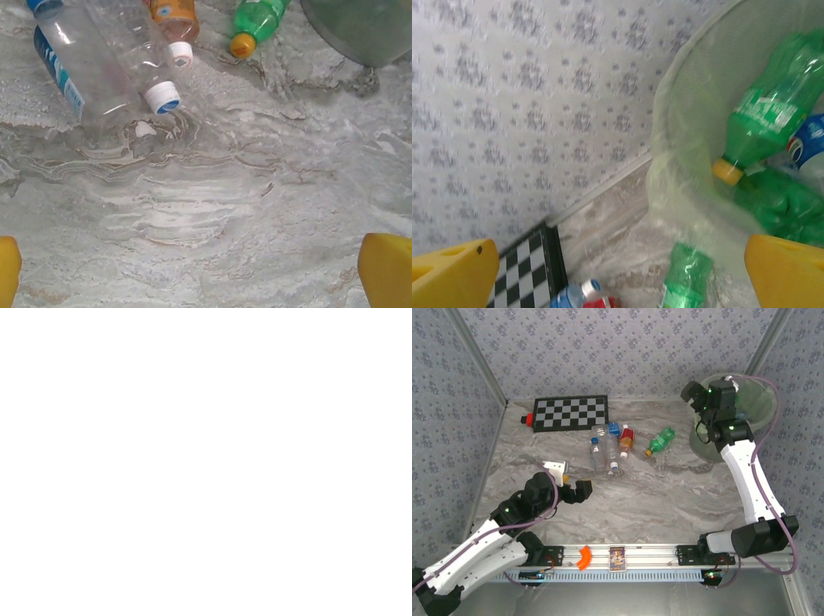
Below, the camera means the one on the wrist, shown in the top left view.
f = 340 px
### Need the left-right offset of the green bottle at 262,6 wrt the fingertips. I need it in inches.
3.9 inches right

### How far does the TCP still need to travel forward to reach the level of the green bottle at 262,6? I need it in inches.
15.6 inches

